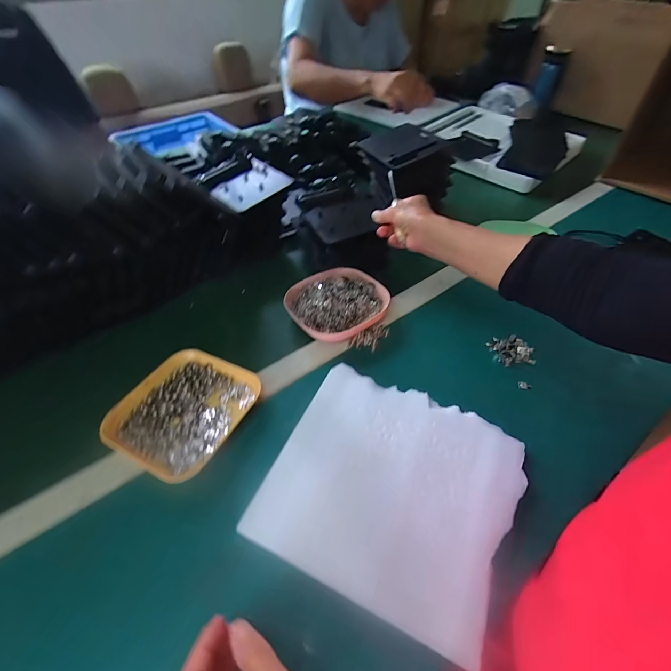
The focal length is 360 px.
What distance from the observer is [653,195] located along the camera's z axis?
2.457ft

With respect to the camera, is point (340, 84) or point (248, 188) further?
point (340, 84)

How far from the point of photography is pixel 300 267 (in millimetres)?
602

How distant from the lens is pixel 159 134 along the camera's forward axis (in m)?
1.212

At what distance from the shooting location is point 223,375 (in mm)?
455

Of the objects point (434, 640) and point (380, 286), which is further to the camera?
point (380, 286)

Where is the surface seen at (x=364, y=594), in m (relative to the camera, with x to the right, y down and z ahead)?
(0.025, 0.219, 0.303)

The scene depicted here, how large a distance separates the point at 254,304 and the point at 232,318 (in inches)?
1.67

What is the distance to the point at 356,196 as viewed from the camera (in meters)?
0.607

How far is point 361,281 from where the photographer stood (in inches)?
21.87

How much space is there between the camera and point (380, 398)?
428mm

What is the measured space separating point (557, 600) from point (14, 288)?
2.074 feet

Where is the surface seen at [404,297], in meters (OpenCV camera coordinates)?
(0.104, -0.057, 0.546)

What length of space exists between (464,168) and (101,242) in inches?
29.26

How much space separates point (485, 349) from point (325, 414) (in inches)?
9.51

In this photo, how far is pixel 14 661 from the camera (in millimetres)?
293

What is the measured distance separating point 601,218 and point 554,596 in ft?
2.331

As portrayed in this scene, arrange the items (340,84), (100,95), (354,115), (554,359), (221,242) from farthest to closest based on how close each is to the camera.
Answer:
(100,95) > (354,115) > (340,84) > (221,242) > (554,359)

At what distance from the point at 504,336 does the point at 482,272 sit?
12.5 cm

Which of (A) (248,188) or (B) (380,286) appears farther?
(A) (248,188)

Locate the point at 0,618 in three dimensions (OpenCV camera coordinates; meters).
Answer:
(-0.287, 0.243, 0.307)

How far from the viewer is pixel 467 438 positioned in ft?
1.298

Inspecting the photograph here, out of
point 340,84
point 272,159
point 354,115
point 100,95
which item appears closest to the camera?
point 272,159
